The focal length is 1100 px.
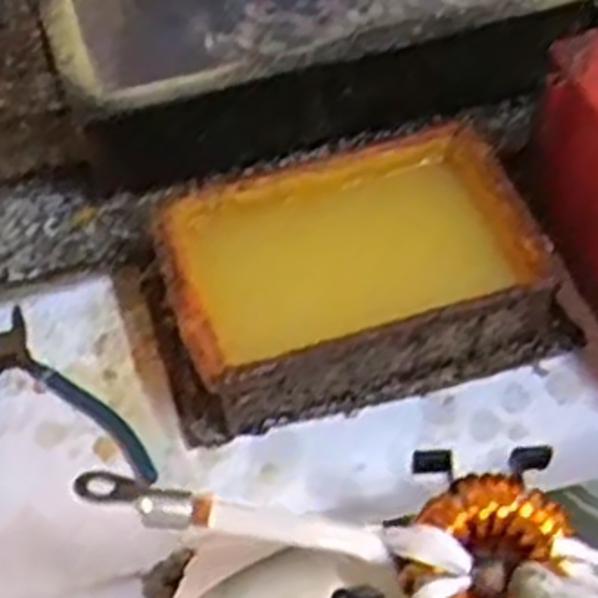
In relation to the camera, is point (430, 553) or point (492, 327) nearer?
point (430, 553)

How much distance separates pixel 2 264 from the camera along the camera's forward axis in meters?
0.693

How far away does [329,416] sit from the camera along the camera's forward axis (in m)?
0.620

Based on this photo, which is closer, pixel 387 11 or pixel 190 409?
pixel 190 409

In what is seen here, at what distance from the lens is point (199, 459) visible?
608mm

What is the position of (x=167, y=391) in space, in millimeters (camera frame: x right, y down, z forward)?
(-75, 53, 632)

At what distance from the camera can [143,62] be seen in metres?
0.685

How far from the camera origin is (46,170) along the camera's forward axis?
2.370 ft

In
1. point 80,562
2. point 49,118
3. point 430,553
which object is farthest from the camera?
point 49,118

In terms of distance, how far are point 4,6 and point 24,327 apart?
1.035 feet

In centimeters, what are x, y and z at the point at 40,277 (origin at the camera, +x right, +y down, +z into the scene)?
(-15.8, -1.3, 68.1)

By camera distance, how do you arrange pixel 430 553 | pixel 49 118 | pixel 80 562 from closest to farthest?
pixel 430 553 → pixel 80 562 → pixel 49 118

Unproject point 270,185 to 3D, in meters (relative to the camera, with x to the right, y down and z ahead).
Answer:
(-0.017, -0.067, 0.645)

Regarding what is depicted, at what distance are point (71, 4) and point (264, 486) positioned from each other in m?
0.341

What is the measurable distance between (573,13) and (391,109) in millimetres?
188

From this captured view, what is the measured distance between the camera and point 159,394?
632 mm

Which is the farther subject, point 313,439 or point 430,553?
point 313,439

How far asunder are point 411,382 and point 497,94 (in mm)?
286

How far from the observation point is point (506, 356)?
0.626 meters

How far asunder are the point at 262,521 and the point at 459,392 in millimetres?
193

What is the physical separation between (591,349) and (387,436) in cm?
13.7

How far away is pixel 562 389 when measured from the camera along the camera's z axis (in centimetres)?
63.0

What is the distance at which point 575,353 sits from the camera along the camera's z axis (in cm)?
63.8
